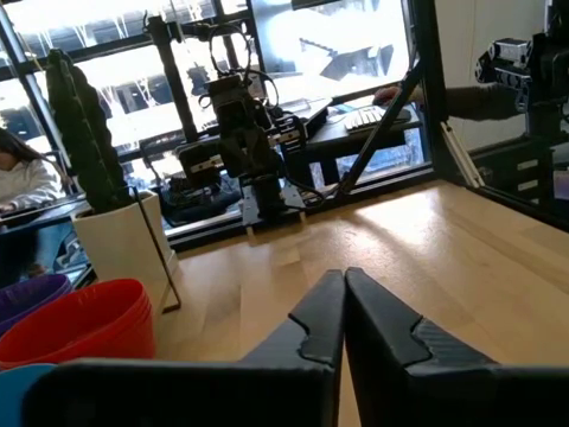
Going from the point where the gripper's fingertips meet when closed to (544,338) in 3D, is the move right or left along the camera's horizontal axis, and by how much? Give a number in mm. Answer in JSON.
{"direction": "right", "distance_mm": 211}

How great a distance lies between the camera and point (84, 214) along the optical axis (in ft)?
2.066

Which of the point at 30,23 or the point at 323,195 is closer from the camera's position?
the point at 323,195

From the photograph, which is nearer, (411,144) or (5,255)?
(411,144)

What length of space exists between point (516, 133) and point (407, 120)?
347mm

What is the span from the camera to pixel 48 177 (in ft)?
8.373

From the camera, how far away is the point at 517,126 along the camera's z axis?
83.1 cm

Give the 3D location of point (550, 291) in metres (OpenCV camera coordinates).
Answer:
(0.273, 0.080, 0.373)

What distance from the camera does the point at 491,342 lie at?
1.086 feet

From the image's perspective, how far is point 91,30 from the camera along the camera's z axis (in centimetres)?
315.1

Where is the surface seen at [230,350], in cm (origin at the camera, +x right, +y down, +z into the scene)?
(-5.9, 15.3, 43.0)

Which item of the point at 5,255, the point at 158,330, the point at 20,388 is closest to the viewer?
the point at 20,388

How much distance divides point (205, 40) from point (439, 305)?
1.305 m

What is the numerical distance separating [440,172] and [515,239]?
0.314 metres

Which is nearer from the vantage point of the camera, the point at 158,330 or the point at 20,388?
the point at 20,388

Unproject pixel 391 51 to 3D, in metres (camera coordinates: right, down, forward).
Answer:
(0.933, -1.401, 3.272)

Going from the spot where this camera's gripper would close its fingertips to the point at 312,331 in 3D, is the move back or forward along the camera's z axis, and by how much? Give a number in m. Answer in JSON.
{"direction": "back", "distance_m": 0.042}

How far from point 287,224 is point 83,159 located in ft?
1.226

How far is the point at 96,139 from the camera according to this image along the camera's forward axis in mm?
590

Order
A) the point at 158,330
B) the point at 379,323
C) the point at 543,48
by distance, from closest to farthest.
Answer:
1. the point at 379,323
2. the point at 158,330
3. the point at 543,48

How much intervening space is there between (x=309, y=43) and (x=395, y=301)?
3464 millimetres

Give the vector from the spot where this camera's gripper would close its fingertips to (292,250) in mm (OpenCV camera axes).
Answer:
(-3, 43, 537)

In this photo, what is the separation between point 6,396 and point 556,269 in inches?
20.19

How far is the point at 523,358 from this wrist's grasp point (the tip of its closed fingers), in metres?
0.286

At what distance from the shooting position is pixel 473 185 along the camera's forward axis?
0.696m

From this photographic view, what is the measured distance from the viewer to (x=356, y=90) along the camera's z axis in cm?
334.3

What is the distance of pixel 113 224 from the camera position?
0.583 metres
